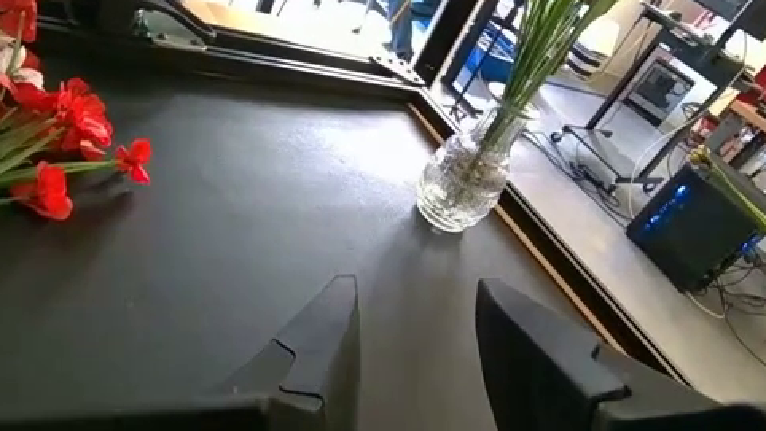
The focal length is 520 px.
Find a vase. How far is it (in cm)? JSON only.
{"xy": [462, 185], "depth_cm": 46.0}
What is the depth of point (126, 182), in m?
0.35
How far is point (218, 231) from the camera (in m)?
0.36
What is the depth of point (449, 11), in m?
2.40
